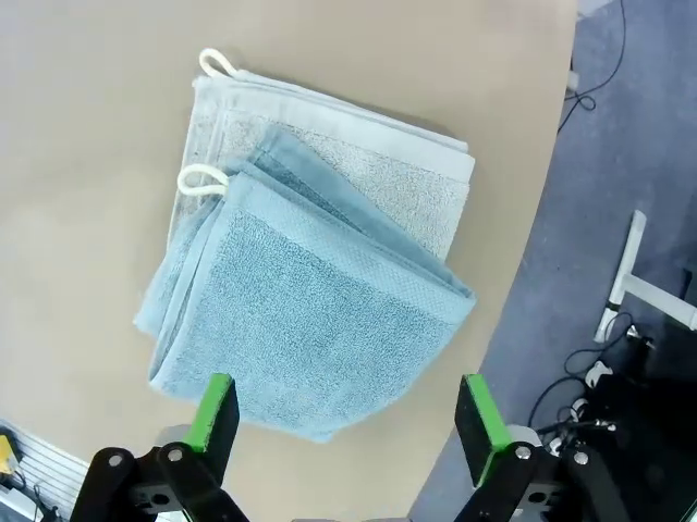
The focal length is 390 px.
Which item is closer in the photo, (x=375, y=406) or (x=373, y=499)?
(x=375, y=406)

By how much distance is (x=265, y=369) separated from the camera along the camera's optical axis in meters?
0.252

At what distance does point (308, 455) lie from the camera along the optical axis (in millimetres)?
324

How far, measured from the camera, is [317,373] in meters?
0.257

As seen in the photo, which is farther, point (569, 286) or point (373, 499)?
point (569, 286)

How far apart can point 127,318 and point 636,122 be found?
1530mm

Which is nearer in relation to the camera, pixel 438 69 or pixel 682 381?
pixel 438 69

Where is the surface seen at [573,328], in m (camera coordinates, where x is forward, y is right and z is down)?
(1.262, 0.810, 0.215)

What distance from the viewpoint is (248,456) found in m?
0.325

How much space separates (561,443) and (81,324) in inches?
64.39

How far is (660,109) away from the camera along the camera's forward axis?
1.037m

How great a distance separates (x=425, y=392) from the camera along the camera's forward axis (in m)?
0.307

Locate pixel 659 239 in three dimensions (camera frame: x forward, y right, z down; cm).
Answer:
(117.2, 118.1, -11.5)

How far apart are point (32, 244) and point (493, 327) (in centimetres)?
40.4

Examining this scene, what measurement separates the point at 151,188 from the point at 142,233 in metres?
0.035

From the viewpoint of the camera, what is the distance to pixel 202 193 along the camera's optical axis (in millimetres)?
254

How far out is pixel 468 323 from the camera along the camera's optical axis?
0.291m

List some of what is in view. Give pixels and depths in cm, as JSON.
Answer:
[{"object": "paler grey-white towel", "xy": [370, 164], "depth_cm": 25.9}, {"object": "pale blue towel", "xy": [310, 325], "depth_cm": 24.0}]
